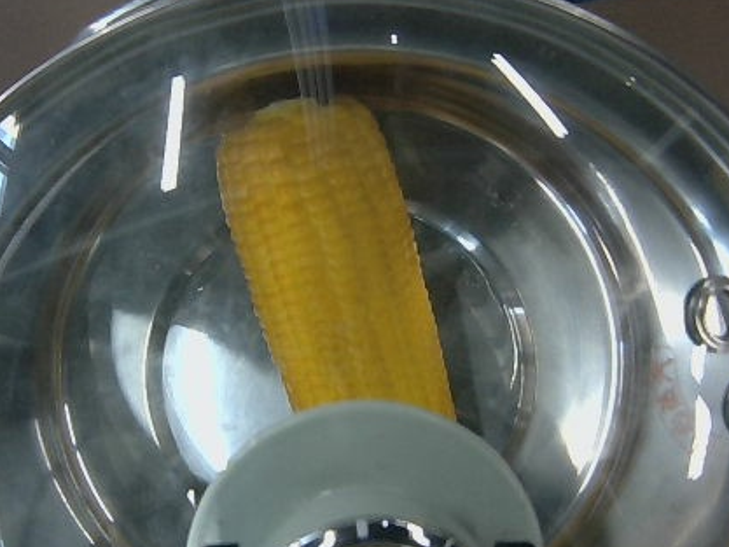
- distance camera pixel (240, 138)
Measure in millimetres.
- Estimated at 220 millimetres.
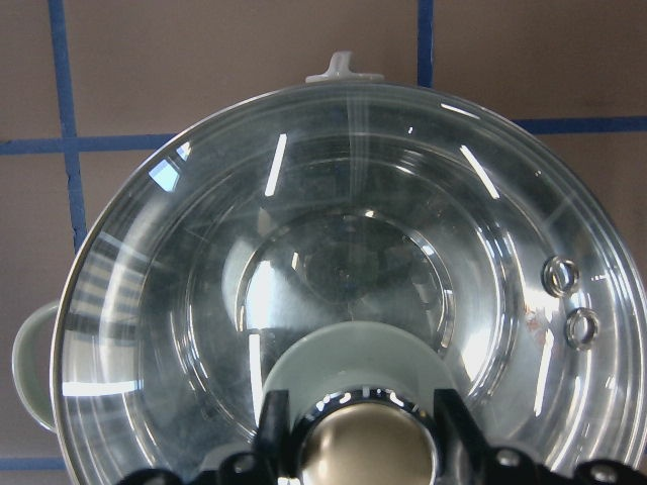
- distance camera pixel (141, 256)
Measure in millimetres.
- Estimated at 210 millimetres.
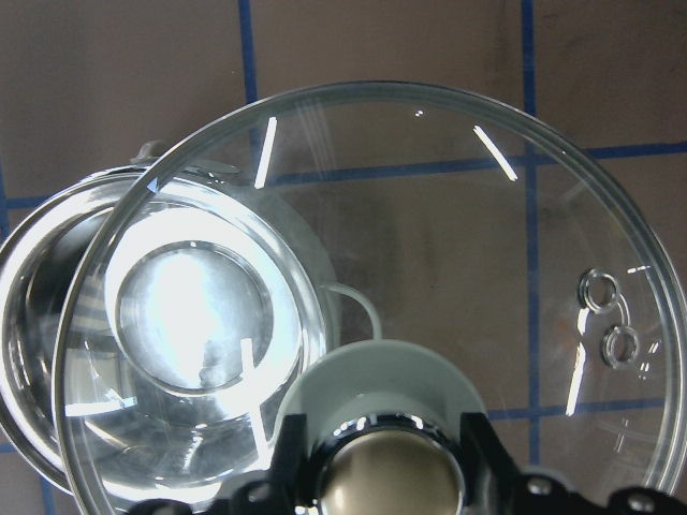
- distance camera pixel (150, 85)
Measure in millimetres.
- Estimated at 437 millimetres.
